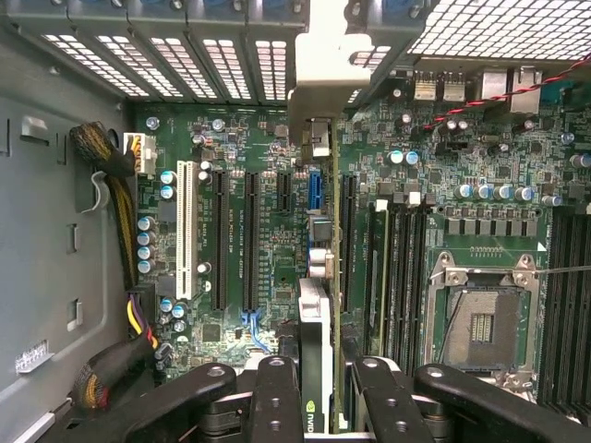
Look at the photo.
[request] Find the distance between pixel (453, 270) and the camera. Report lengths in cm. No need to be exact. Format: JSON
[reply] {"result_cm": 24}
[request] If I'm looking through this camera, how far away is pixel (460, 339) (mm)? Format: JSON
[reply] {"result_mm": 244}
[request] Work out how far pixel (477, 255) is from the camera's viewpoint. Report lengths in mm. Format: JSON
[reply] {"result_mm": 242}
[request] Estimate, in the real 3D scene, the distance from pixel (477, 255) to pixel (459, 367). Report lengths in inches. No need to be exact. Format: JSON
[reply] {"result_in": 3}
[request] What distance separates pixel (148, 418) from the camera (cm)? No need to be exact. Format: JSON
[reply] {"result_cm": 8}
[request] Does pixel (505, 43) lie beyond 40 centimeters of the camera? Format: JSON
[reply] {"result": false}
